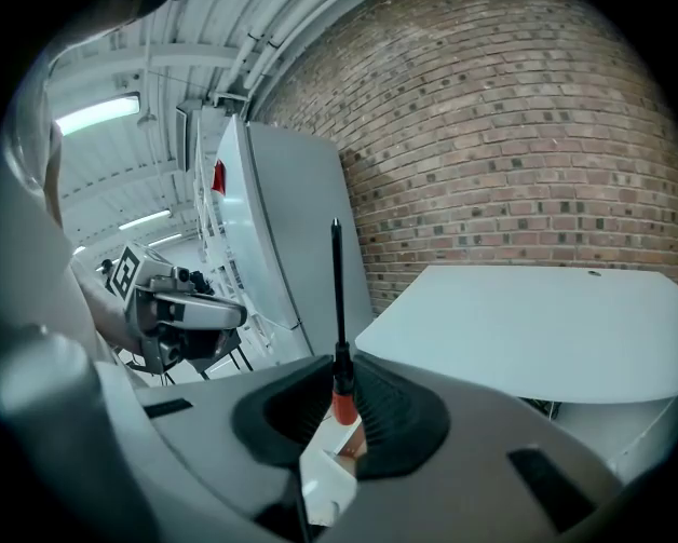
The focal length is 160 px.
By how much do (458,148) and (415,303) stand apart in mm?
601

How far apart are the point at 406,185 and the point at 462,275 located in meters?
0.459

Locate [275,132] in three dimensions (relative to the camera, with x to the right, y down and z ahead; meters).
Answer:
(-0.239, -0.525, 0.486)

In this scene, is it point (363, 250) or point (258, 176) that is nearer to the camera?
point (258, 176)

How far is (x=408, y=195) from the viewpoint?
644mm

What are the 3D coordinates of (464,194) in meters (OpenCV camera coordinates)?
(0.473, -0.291, 0.492)

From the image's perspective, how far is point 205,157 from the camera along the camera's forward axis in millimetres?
879

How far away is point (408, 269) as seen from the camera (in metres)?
0.775

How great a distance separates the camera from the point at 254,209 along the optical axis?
0.464m

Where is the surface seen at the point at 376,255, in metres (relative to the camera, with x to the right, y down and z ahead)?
(0.204, -0.089, 0.879)

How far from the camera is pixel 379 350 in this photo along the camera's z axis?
0.797 ft

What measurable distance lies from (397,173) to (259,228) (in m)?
0.610

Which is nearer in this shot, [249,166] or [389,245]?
[249,166]

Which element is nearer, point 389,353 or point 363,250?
point 389,353

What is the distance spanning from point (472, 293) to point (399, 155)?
621 millimetres

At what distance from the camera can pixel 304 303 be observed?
0.608 metres

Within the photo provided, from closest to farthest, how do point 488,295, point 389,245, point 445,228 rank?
point 488,295
point 445,228
point 389,245

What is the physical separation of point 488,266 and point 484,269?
0.028m

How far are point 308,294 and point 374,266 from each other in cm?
45.3

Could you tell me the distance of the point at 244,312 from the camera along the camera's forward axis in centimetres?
16.8

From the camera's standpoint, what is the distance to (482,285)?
32.1cm

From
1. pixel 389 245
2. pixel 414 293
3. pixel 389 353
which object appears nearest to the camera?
pixel 389 353

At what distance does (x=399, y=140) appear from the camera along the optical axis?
56.7cm
